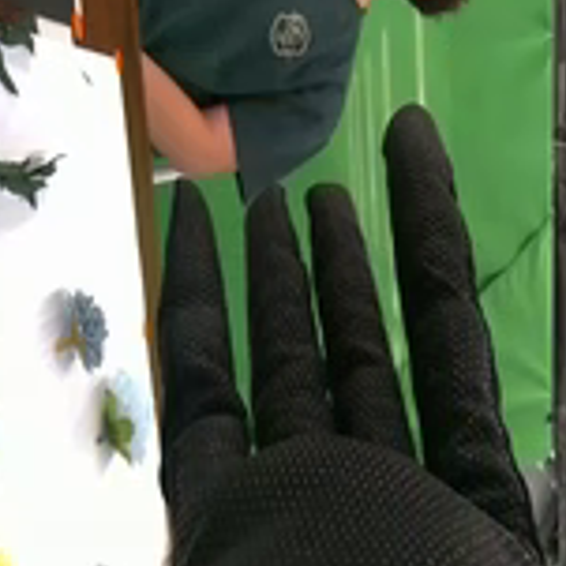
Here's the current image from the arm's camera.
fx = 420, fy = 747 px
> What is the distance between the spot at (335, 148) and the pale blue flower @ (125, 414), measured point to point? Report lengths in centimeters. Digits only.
112
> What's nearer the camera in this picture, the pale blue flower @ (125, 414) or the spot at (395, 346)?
pale blue flower @ (125, 414)
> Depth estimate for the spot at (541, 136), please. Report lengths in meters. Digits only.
1.36
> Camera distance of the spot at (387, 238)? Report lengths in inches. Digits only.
55
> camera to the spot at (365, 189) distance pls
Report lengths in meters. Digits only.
1.40
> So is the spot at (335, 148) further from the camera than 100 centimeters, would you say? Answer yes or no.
Yes
